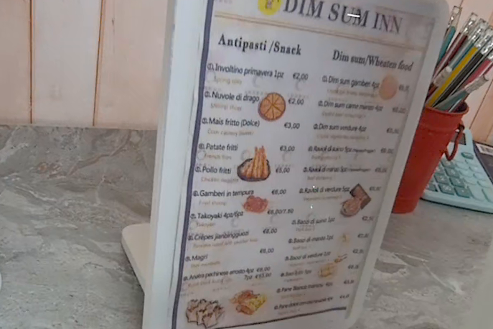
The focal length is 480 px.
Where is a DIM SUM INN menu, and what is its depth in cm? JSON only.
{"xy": [312, 65], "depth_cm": 25.6}
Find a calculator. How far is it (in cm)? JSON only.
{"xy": [475, 182], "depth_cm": 60.4}
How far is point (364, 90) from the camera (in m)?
0.277
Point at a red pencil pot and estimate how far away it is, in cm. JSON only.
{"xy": [436, 139], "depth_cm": 47.9}
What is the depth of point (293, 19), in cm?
24.0
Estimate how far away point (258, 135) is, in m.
0.259
